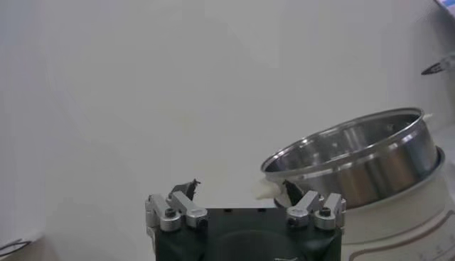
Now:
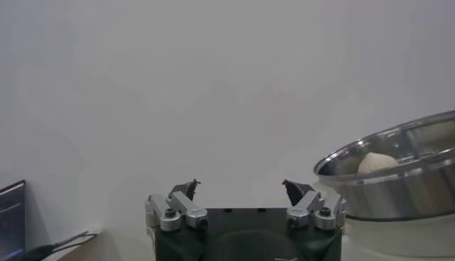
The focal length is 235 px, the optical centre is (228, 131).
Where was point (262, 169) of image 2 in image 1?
[216, 167]
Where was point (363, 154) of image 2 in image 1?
[307, 152]
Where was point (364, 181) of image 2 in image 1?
[304, 176]
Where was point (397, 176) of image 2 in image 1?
[331, 170]
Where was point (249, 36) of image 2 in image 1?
[204, 34]
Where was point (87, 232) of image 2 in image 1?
[19, 241]
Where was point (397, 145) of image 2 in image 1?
[335, 144]
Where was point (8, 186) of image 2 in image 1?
out of view
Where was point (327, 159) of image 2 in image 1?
[275, 156]
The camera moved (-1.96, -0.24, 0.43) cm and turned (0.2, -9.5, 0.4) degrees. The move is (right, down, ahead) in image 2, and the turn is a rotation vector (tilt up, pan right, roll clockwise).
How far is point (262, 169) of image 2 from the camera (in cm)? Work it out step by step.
Match in image 1: (216, 167)
Lens distortion: small
With the camera's turn undone = (216, 167) rotated by (-0.2, 9.5, -0.4) degrees = (255, 168)
Disparity in x = 255 − 262 = -7 px, too small to triangulate
Depth ≈ 69.1 cm
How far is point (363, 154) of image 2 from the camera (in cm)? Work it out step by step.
Match in image 1: (307, 152)
Lens distortion: small
With the camera's turn undone = (307, 152) rotated by (-0.2, 9.5, -0.4) degrees = (354, 154)
Disparity in x = 354 − 363 = -9 px, too small to triangulate
Depth ≈ 52.6 cm
